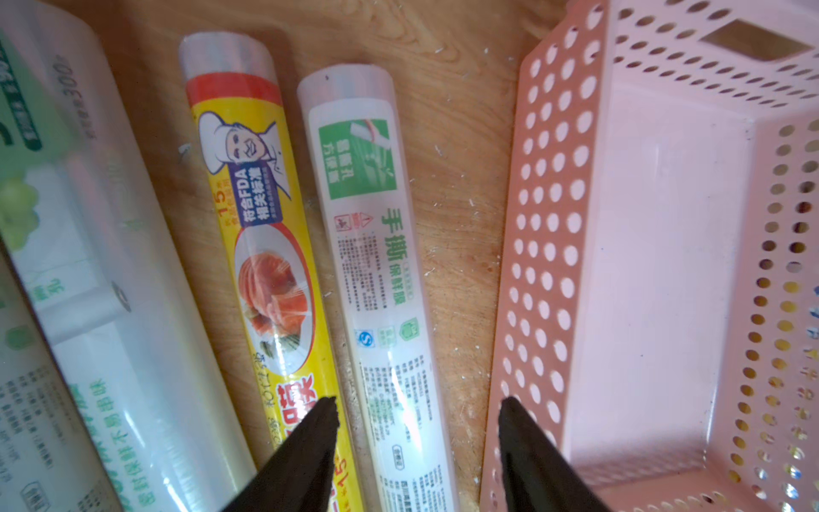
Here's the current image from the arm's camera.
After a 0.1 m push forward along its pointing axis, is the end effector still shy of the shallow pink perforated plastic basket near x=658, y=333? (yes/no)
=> yes
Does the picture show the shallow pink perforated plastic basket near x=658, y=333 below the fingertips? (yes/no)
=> no
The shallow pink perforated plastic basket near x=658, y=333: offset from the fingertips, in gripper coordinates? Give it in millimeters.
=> 210 right, then 84 down, then 126 forward
